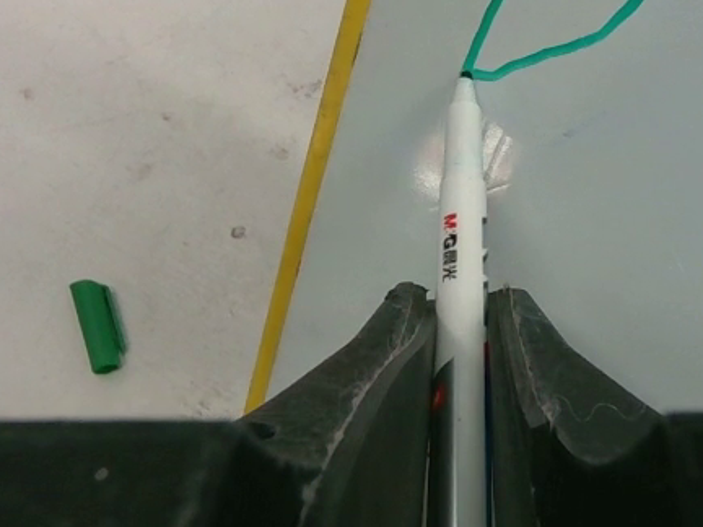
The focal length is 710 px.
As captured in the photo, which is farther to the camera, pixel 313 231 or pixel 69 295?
pixel 69 295

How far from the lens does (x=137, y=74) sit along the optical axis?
38.6 cm

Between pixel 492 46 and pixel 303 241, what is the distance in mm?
79

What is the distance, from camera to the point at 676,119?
146 millimetres

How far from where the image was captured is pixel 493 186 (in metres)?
0.173

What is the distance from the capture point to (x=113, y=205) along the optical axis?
1.172 feet

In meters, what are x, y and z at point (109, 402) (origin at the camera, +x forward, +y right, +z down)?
(0.321, -0.098, 0.057)

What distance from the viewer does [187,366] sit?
324 millimetres

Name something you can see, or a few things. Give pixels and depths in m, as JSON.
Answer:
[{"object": "white marker", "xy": [459, 215], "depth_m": 0.144}]

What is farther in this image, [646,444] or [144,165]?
[144,165]

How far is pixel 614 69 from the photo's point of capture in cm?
14.8

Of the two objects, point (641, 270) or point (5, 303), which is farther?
point (5, 303)

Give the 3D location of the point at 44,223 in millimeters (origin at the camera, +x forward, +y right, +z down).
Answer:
(356, -140, -20)

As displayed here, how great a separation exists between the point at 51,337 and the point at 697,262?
0.276 metres

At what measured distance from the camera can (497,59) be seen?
160mm

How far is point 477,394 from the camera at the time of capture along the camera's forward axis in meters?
0.119

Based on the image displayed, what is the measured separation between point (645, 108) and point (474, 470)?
0.090 m

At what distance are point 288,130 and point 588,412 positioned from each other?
306mm
